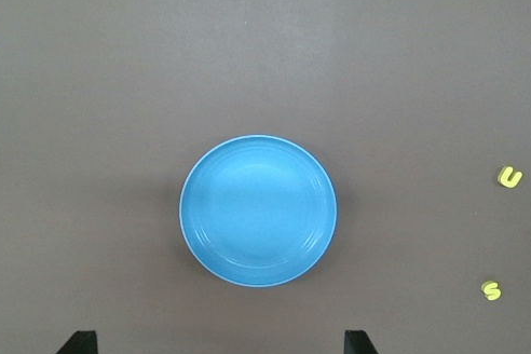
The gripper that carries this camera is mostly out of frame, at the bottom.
Determine if the end effector, advanced 0.2 metres along its pointing direction, would still be short of the blue plate seen at x=259, y=210. (yes/no)

yes

If you want to line up with the blue plate seen at x=259, y=210, is it a left or a right move?

right

